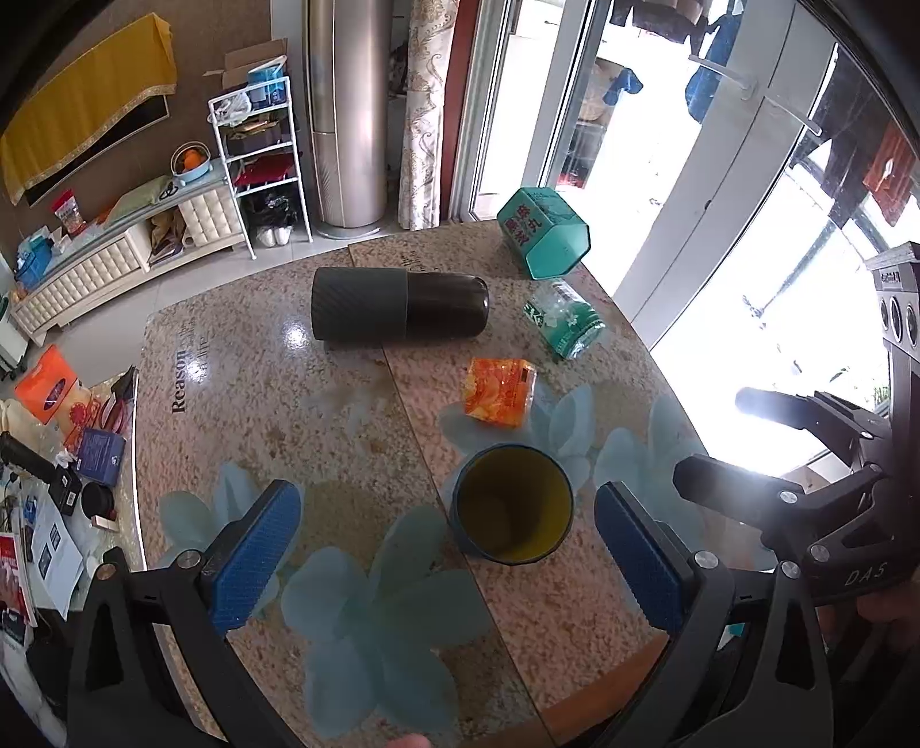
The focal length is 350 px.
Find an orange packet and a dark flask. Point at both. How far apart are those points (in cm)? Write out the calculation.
Orange packet: pixel (500, 395), depth ~ 30.0 cm
Dark flask: pixel (399, 307), depth ~ 32.6 cm
Gap across the image ~ 12.2 cm
Depth gap = 32.6 - 30.0 = 2.6 cm
Distance = sqrt(gap across the image**2 + depth gap**2) = sqrt(12.2**2 + 2.6**2) = 12.5 cm
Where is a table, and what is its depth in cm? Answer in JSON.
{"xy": [259, 368], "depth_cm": 34.9}
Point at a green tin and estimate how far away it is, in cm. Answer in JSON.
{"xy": [544, 232], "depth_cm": 38.5}
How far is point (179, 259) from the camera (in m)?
1.303
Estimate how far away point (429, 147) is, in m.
1.234
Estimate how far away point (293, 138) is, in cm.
105.5
